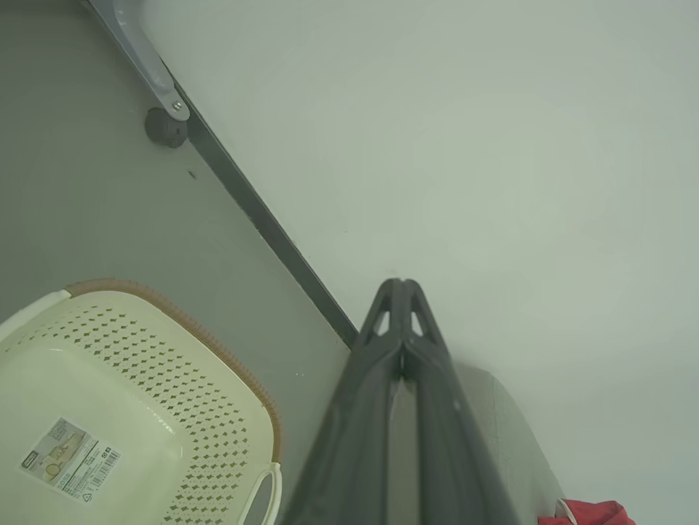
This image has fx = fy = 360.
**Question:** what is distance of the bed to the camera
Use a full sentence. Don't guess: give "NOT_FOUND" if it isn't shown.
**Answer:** NOT_FOUND

